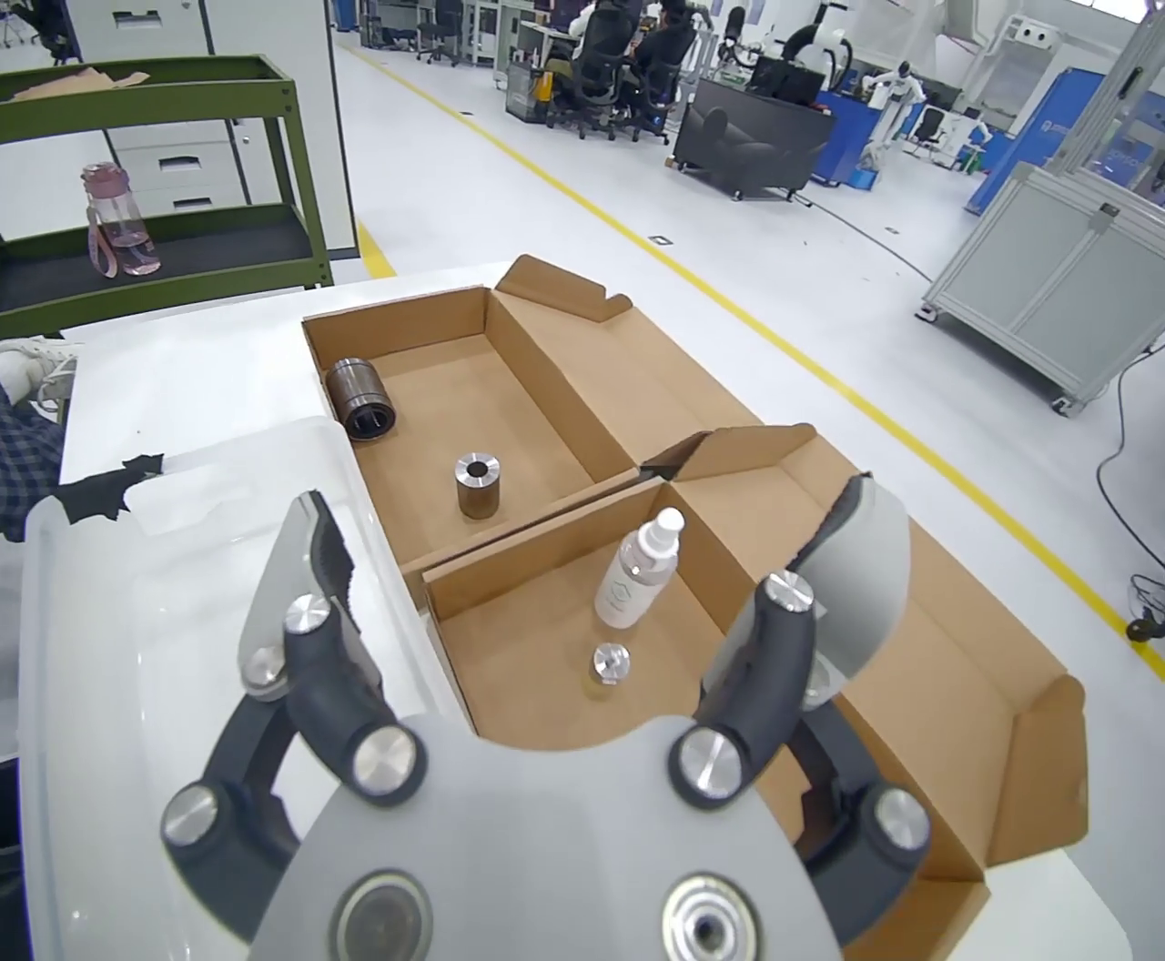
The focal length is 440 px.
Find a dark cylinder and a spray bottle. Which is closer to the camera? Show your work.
Dark cylinder: at (361, 396), depth ≈ 41.2 cm
Spray bottle: at (631, 572), depth ≈ 29.0 cm
Comparison: 29.0 < 41.2
Closer: spray bottle
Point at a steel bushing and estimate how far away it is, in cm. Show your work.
Pixel: (477, 482)
Edges: (477, 452), (477, 520)
Apparent size = 520 − 452 = 68 px
Real size ≈ 6.1 cm
Distance = focal length × real size / apparent size = 440 × 6.1 / 68 = 39.5 cm
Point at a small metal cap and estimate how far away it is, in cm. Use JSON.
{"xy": [608, 662], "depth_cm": 29.8}
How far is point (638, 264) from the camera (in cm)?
222.4
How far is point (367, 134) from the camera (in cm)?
294.9
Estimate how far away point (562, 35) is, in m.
3.550
